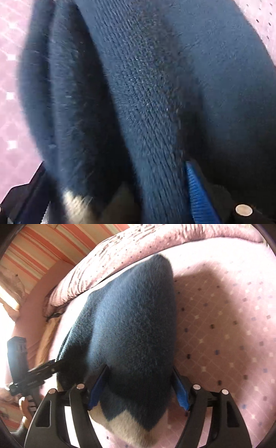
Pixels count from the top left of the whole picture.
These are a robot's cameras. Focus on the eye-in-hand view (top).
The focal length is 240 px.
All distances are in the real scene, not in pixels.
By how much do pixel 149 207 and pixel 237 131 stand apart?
0.107 m

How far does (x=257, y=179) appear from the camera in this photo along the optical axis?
0.166 m

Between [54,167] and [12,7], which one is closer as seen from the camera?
[54,167]

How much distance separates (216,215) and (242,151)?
10.9 centimetres

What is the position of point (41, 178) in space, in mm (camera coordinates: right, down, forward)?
(-43, 31, 98)

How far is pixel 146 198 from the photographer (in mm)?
111

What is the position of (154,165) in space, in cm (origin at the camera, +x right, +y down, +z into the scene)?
(0.8, 2.6, 11.4)

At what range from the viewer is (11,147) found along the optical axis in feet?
0.611

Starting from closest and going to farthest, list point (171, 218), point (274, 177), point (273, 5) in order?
1. point (171, 218)
2. point (274, 177)
3. point (273, 5)

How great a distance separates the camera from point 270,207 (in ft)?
0.522

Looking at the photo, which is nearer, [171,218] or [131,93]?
[171,218]

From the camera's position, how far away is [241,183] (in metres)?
0.161

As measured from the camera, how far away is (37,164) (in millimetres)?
190

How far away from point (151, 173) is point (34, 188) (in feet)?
0.181

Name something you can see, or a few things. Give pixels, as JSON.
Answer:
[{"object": "dark navy knitted sweater", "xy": [154, 74]}]

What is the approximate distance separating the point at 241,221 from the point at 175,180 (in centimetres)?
4.3

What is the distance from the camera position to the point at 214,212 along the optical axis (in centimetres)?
8.1

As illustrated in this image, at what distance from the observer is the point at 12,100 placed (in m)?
0.205
